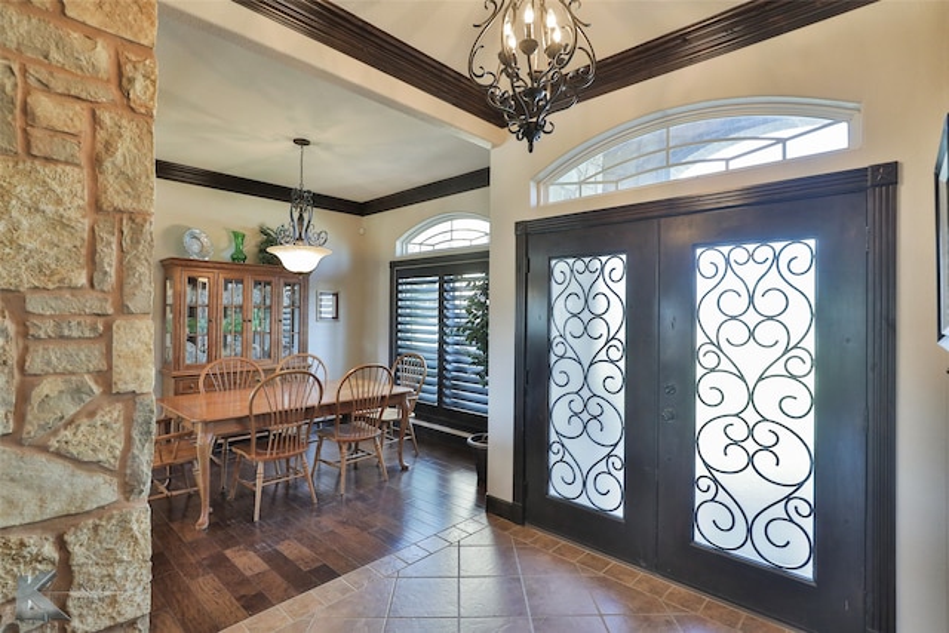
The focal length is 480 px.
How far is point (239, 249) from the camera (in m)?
5.223
